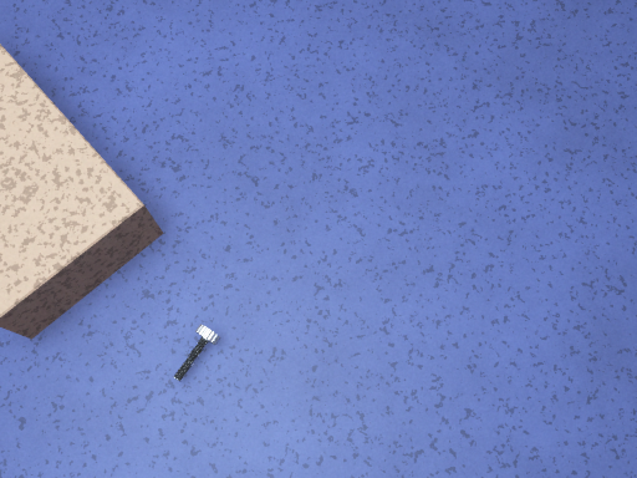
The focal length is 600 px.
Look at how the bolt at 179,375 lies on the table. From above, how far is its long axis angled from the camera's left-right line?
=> 57°
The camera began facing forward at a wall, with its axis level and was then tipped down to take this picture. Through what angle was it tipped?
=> 71°
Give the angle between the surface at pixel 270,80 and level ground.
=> 0°
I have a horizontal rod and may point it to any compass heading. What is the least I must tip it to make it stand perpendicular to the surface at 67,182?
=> 90°
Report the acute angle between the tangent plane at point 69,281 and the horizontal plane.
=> 90°
